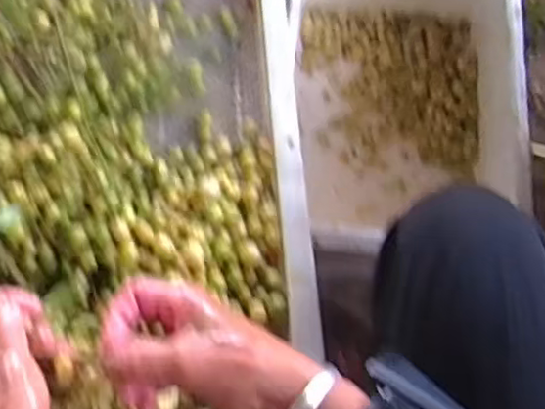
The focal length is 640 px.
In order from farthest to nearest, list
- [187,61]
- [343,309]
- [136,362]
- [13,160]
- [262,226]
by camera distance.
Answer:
[343,309], [187,61], [262,226], [13,160], [136,362]

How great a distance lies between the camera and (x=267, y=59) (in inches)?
25.29

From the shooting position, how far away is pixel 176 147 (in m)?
0.64

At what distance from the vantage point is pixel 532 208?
74.2 centimetres

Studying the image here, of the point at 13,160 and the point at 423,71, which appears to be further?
the point at 423,71

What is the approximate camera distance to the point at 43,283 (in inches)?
22.13

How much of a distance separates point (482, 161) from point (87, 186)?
0.54 m

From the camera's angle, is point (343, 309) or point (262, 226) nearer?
point (262, 226)

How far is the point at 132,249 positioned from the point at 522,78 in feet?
1.72

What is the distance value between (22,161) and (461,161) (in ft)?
1.97

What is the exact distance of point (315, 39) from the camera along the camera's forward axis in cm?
99.4

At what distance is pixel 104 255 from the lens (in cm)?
57.4

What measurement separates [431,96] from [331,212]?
229 mm

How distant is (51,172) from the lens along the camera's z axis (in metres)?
0.56

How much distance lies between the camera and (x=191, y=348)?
413 millimetres

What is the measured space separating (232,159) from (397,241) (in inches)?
7.62

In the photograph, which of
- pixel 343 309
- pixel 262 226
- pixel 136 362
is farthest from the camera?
pixel 343 309

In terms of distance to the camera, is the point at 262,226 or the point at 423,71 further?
the point at 423,71

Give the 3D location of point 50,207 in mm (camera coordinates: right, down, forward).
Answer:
(-190, 3, 546)

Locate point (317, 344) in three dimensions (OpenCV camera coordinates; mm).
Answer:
(37, 116, 556)

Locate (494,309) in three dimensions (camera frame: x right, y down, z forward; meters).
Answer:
(0.161, 0.075, 0.487)

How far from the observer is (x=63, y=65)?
1.940 feet

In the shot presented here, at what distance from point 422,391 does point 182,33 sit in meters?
0.44
